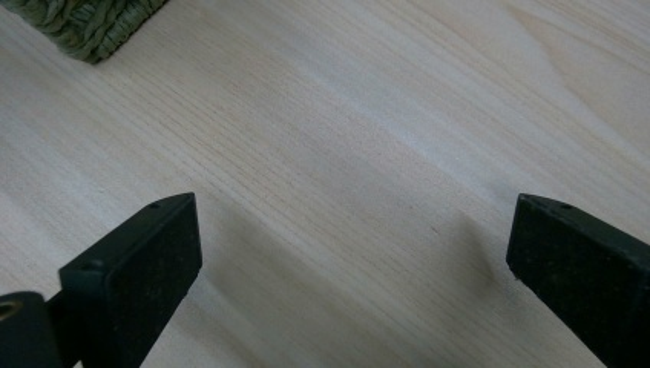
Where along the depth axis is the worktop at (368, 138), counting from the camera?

about 0.115 m

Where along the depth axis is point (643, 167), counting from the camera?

about 0.113 m

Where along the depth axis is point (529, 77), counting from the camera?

about 0.120 m

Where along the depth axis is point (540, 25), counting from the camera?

about 0.125 m

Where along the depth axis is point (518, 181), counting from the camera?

about 0.112 m

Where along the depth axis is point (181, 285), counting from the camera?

about 0.078 m

